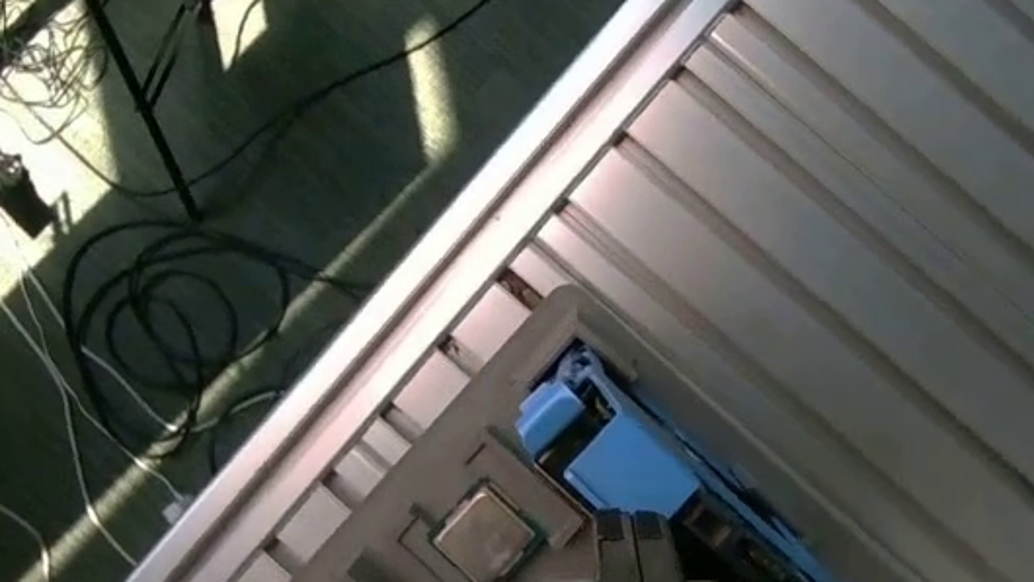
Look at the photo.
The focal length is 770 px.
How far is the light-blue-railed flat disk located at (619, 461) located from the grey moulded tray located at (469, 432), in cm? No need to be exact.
16 centimeters
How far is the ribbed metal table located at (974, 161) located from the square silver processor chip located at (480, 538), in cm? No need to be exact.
27 centimeters
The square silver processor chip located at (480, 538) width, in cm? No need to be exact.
3 centimeters
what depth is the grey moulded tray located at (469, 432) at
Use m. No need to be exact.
0.33 meters
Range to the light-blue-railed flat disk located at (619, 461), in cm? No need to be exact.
18 centimeters
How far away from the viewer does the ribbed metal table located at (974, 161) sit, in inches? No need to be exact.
14 inches
